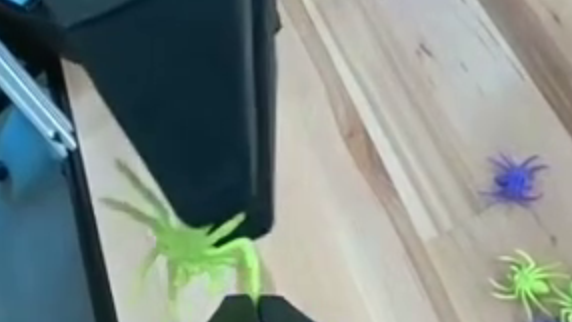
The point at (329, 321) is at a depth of 37 centimetres.
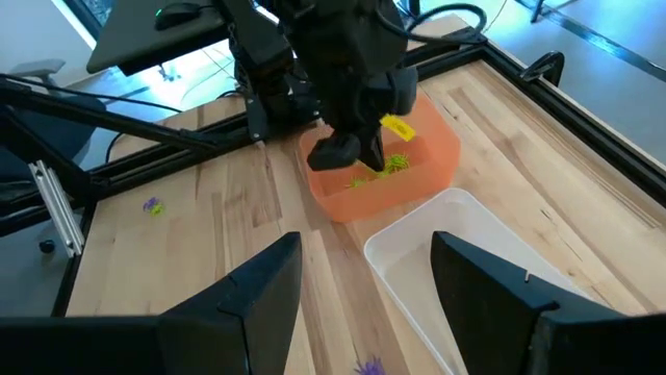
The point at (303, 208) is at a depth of 47 centimetres.
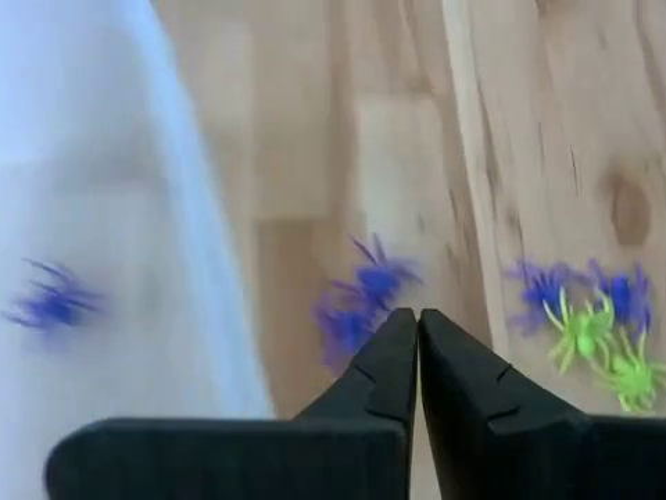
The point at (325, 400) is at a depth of 6 centimetres.
